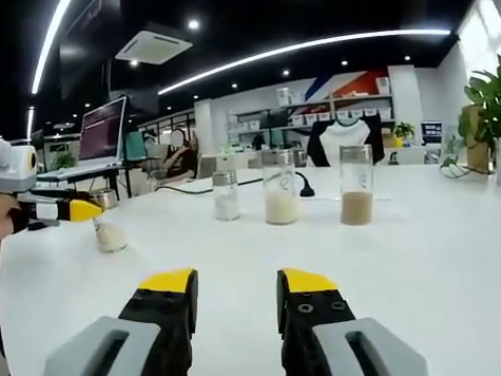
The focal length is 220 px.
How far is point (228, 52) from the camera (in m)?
3.992
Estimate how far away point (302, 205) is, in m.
0.456
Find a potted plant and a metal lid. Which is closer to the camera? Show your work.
Potted plant: pixel (404, 131), depth ≈ 231.3 cm
Metal lid: pixel (271, 157), depth ≈ 34.9 cm
Compare the depths: 34.9 < 231.3
Closer to the camera: metal lid
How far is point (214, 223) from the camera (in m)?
0.398
